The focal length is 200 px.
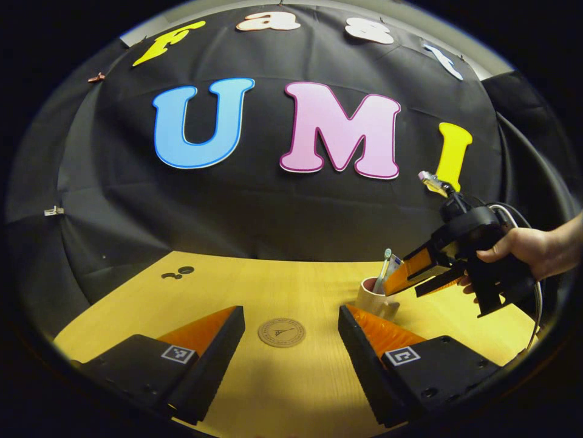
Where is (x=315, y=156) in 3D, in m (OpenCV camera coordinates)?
(0.065, -0.193, 0.504)

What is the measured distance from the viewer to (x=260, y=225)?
581 mm

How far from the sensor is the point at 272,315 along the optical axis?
34.3 cm

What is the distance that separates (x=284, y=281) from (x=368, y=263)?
0.974ft

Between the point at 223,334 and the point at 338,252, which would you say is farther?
the point at 338,252

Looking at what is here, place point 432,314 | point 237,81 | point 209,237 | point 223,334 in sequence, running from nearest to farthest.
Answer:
point 223,334, point 432,314, point 237,81, point 209,237

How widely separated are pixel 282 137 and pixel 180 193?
35.0 cm

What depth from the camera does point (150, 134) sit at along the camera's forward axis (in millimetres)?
426

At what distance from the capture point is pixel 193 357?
2.47 inches

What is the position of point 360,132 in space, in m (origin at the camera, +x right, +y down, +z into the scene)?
(0.195, -0.282, 0.481)

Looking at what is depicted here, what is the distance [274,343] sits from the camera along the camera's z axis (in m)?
0.262

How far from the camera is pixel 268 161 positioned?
50.5 cm

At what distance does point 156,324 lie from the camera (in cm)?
25.5

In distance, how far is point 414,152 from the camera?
49.9cm

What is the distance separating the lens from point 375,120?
18.33 inches

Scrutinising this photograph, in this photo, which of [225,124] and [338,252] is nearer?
[225,124]

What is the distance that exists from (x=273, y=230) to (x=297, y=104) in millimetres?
427

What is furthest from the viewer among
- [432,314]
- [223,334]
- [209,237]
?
[209,237]

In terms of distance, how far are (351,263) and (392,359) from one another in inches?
21.90

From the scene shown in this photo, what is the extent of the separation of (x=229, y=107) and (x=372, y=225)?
0.592 m

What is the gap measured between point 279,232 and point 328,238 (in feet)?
0.513

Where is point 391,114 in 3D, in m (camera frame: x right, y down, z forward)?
(0.302, -0.366, 0.457)
